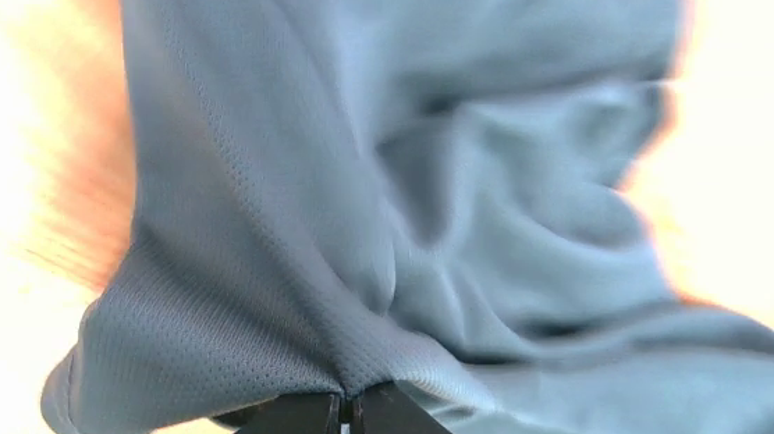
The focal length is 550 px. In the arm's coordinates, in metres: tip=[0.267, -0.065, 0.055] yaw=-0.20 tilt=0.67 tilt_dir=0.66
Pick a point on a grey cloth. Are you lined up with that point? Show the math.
Grey cloth: pixel (389, 128)
Where the gripper would land, going straight down: (279, 285)
Error right in the picture ≈ 0.042 m
Error up in the picture ≈ 0.052 m
Picture right, in the arm's axes = (cos(yaw), sin(yaw)) = (cos(-0.20), sin(-0.20)) = (0.980, -0.199)
Picture up, in the arm's axes = (-sin(yaw), cos(yaw)) = (0.199, 0.980)
Move = error right · picture right + error up · picture up = 0.042 · (0.980, -0.199) + 0.052 · (0.199, 0.980) = (0.052, 0.043) m
New position = tip + move = (0.267, -0.065) + (0.052, 0.043) = (0.319, -0.022) m
Distance to move = √(0.052² + 0.043²) = 0.067 m
Lined up (within 0.02 m)? 0.067 ≥ 0.02, so no
